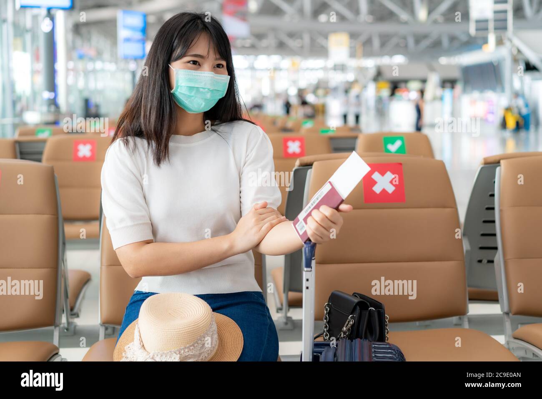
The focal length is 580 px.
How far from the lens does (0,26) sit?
11109mm

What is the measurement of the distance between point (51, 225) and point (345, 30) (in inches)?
1159

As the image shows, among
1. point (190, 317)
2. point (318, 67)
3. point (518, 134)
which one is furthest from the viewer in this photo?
point (318, 67)

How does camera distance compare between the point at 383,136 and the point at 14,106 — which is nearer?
the point at 383,136

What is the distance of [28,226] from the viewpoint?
6.64 feet

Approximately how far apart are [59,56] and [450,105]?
2181cm

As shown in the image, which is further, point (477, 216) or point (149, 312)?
point (477, 216)

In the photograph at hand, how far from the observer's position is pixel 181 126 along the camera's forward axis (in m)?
1.84

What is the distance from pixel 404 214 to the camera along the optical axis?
211cm

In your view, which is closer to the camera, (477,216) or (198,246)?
(198,246)

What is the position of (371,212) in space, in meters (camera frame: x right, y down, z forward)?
(0.36, 0.05, 2.11)

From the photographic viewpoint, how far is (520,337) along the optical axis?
1.97 m

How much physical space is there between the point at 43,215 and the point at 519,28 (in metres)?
32.1

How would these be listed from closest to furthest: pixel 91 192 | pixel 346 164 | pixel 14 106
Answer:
pixel 346 164
pixel 91 192
pixel 14 106

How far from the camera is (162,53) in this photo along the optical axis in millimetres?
1738

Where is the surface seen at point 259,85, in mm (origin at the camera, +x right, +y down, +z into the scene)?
(-1095, -10530, 53875)

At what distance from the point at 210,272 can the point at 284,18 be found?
30.0 meters

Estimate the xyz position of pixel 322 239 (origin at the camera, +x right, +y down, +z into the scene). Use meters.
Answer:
(0.12, 0.09, 1.32)

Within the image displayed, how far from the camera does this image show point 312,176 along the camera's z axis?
2139 mm

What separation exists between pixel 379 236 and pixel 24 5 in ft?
27.3

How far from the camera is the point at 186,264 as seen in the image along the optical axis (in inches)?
64.4

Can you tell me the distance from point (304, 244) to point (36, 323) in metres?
1.17

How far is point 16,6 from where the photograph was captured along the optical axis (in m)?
10.5
